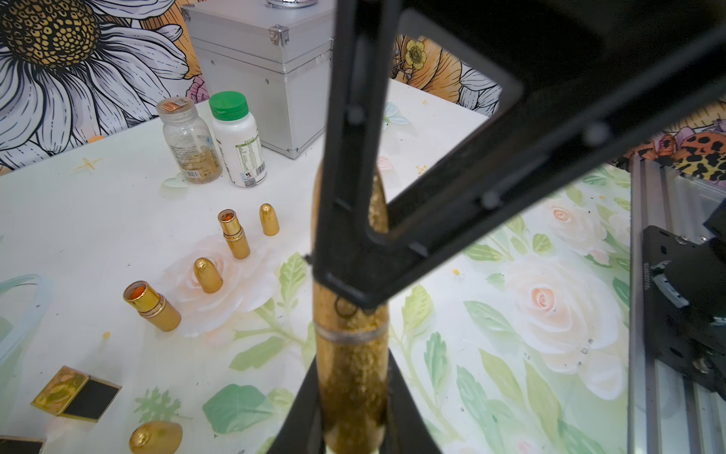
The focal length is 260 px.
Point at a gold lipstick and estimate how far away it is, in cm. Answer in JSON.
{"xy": [233, 230], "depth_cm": 25.9}
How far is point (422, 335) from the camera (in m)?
0.251
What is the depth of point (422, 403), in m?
0.216
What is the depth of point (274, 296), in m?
0.265
